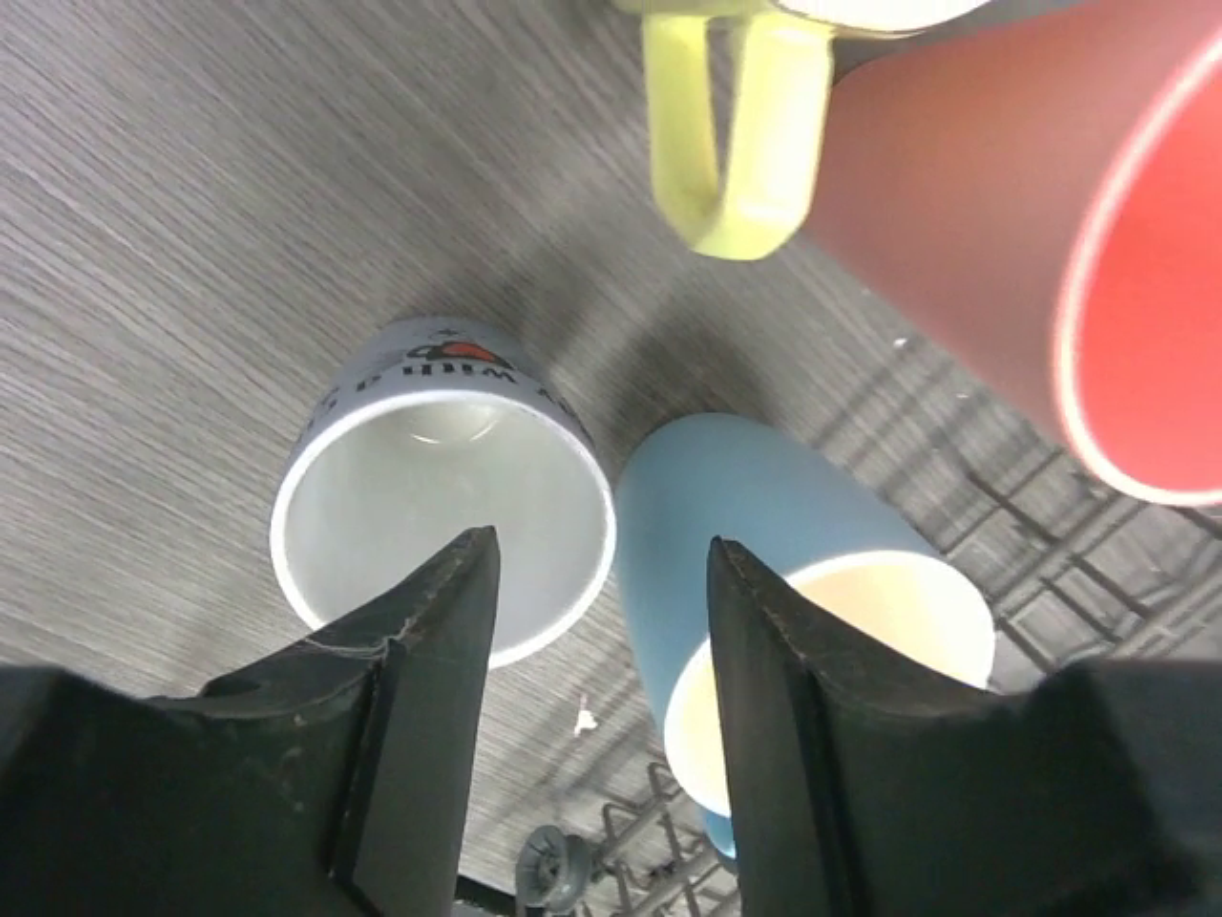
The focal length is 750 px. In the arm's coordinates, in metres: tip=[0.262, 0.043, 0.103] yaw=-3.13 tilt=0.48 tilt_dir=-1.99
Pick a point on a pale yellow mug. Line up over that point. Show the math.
Pale yellow mug: at (739, 214)
Spot straight below the gripper: (591, 524)
Gap right in the picture ≈ 0.022 m
Gap up in the picture ≈ 0.064 m
Picture right, in the arm's axes = (cos(yaw), sin(yaw)) = (cos(-3.13), sin(-3.13)) = (-1.000, -0.012)
Picture up, in the arm's axes = (-sin(yaw), cos(yaw)) = (0.012, -1.000)
Move = gap right × picture right + gap up × picture up = 0.022 × (-1.000, -0.012) + 0.064 × (0.012, -1.000) = (-0.021, -0.064) m
New position = tip + move = (0.262, 0.043) + (-0.021, -0.064) = (0.241, -0.021) m
Length of the move = √((-0.021)² + (-0.064)²) = 0.067 m
Lined up already (within 0.02 m)? 0.067 ≥ 0.02, so no
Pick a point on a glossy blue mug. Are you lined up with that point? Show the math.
Glossy blue mug: at (711, 476)
Spot straight below the gripper: (591, 524)
Gap right in the picture ≈ 0.040 m
Gap up in the picture ≈ -0.010 m (as if seen from straight overhead; perspective puts the point's pixel above the landing spot)
Picture right, in the arm's axes = (cos(yaw), sin(yaw)) = (cos(-3.13), sin(-3.13)) = (-1.000, -0.012)
Picture up, in the arm's axes = (-sin(yaw), cos(yaw)) = (0.012, -1.000)
Move = gap right × picture right + gap up × picture up = 0.040 × (-1.000, -0.012) + (-0.010) × (0.012, -1.000) = (-0.040, 0.010) m
New position = tip + move = (0.262, 0.043) + (-0.040, 0.010) = (0.222, 0.053) m
Length of the move = √((-0.040)² + 0.010²) = 0.041 m
Lined up (within 0.02 m)? 0.041 ≥ 0.02, so no
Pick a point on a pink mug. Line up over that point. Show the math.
Pink mug: at (1020, 180)
Spot straight below the gripper: (591, 524)
Gap right in the picture ≈ 0.064 m
Gap up in the picture ≈ 0.070 m
Picture right, in the arm's axes = (cos(yaw), sin(yaw)) = (cos(-3.13), sin(-3.13)) = (-1.000, -0.012)
Picture up, in the arm's axes = (-sin(yaw), cos(yaw)) = (0.012, -1.000)
Move = gap right × picture right + gap up × picture up = 0.064 × (-1.000, -0.012) + 0.070 × (0.012, -1.000) = (-0.063, -0.071) m
New position = tip + move = (0.262, 0.043) + (-0.063, -0.071) = (0.199, -0.028) m
Length of the move = √((-0.063)² + (-0.071)²) = 0.095 m
Lined up already (within 0.02 m)? 0.095 ≥ 0.02, so no
